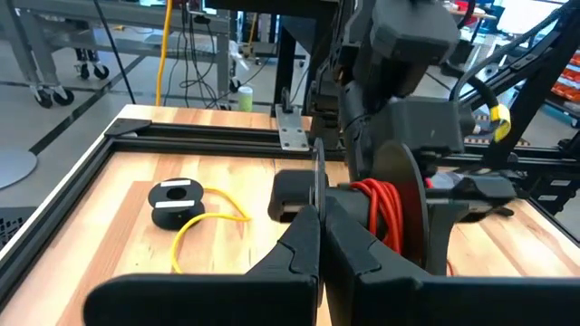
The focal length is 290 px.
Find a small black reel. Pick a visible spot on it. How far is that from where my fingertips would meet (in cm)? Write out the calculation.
Where the fingertips would meet: at (319, 217), depth: about 11.0 cm
Small black reel: at (176, 195), depth: about 37.9 cm
Forward = object depth - fingertip depth = 37.9 - 11.0 = 26.9 cm
Right of the fingertips: about -16.0 cm
Down from the fingertips: about 1.9 cm
Straight-line distance = sqrt(forward^2 + right^2 + down^2) = sqrt(26.9^2 + (-16.0)^2 + 1.9^2) = 31.4 cm
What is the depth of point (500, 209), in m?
0.48
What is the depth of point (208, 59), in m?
1.97
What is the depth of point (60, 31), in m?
1.96
